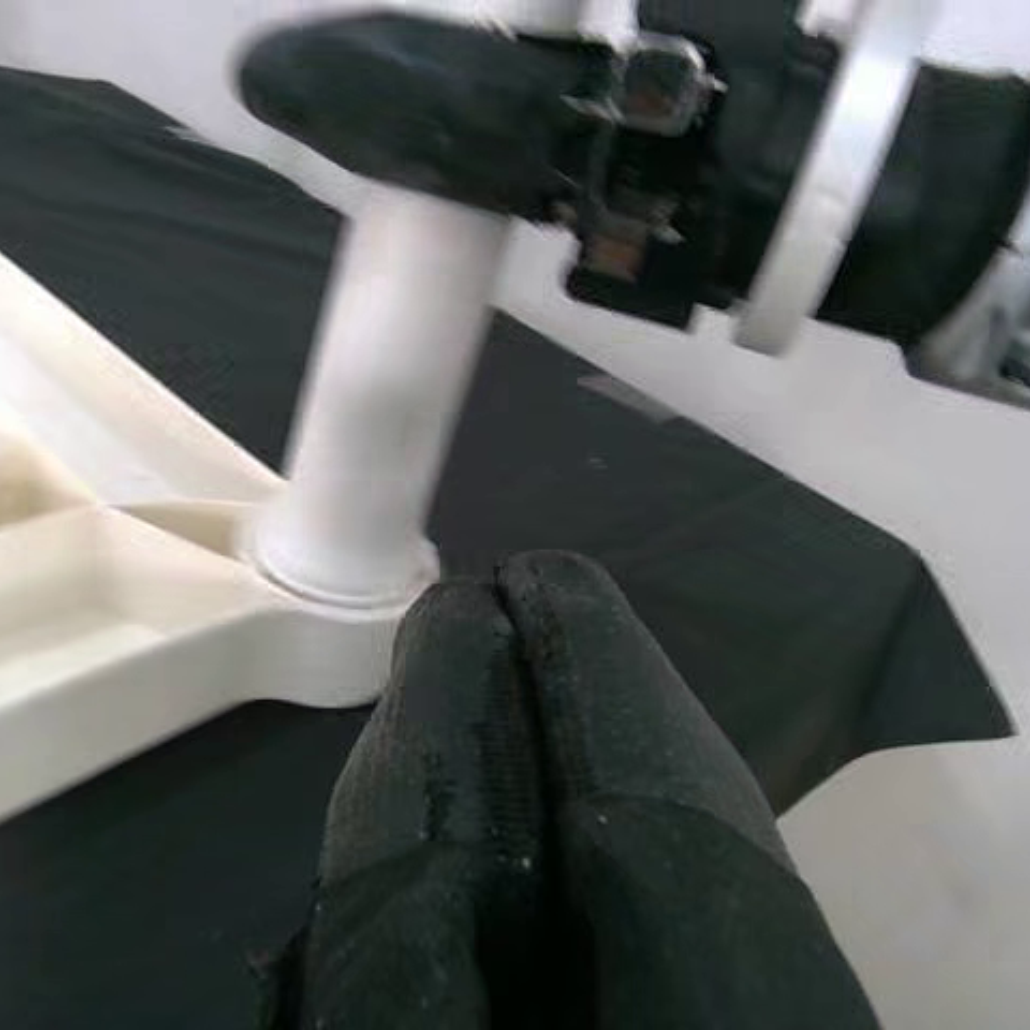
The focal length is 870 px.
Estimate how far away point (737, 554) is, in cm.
38.9
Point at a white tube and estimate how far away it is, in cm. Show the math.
Position in the image: (404, 327)
Endpoints: (308, 381), (455, 420)
Size in pixels = sqrt((455 - 308)^2 + (420 - 381)^2) = 152 px
True size ≈ 3.8 cm
Depth = focal length * true size / size in pixels = 870 * 3.8 / 152 = 21.8 cm
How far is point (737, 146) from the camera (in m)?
0.14
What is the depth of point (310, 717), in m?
0.24
